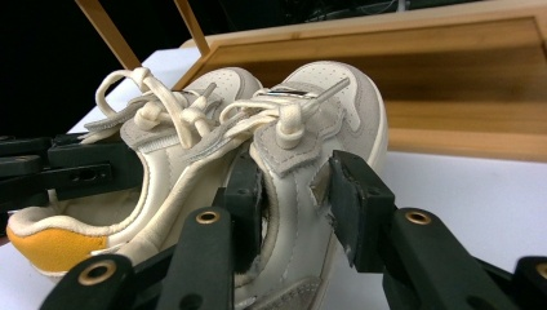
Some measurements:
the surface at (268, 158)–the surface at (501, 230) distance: 181 millimetres
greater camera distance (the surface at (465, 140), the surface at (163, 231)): The surface at (465, 140)
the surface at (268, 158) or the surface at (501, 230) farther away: The surface at (501, 230)
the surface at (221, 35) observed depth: 528 millimetres
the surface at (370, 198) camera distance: 71 millimetres
